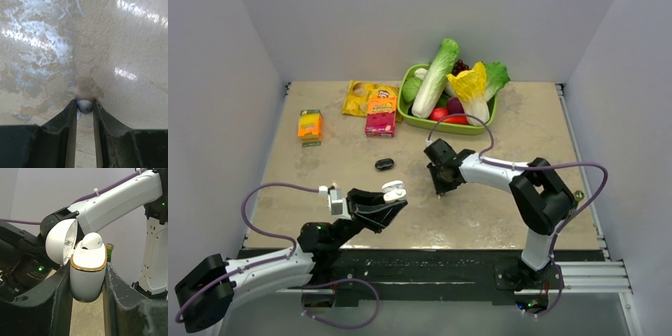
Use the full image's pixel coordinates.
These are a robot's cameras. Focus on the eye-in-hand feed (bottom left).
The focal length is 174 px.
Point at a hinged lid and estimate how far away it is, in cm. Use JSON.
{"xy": [61, 241], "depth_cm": 11.5}
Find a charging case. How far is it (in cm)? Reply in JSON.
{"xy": [86, 283], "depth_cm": 10.0}
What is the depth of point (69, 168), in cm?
80.7
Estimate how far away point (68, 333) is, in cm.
10.9
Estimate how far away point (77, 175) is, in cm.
80.0
